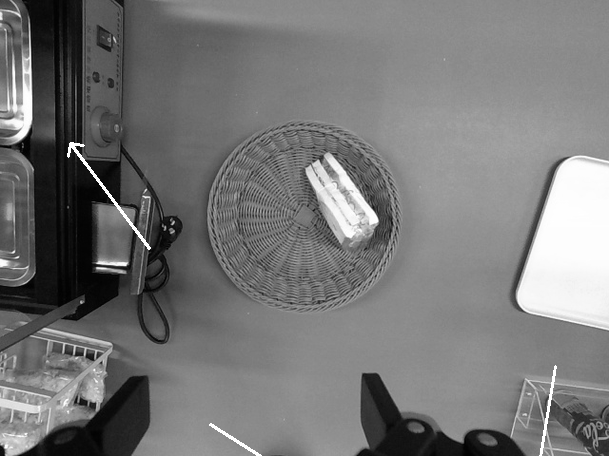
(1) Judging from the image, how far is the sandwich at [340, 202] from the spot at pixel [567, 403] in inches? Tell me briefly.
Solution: ~21.1 in
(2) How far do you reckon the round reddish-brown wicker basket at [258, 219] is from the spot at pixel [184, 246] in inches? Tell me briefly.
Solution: Looks like 5.4 in.
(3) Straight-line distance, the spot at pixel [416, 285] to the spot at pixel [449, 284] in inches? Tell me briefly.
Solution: 2.2 in or so.
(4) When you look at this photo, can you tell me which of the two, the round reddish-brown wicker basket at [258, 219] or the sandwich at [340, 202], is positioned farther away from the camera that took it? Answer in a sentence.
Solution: The round reddish-brown wicker basket lies farther out.
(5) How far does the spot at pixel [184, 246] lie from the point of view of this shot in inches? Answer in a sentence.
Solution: It's about 24.5 in away.
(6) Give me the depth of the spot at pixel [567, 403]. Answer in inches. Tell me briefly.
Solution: 24.7 in or so.
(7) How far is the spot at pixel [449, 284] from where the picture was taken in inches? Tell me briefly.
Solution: 24.2 in, roughly.
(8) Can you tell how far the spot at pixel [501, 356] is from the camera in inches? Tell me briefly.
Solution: Looks like 24.9 in.
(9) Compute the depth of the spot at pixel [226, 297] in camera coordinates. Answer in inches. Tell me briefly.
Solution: Roughly 25.0 in.
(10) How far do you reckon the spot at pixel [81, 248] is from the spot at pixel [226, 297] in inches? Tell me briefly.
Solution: Just about 9.1 in.
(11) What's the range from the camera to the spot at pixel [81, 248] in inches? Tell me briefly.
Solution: About 20.6 in from the camera.
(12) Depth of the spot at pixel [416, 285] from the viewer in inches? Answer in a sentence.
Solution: The depth is 24.3 in.
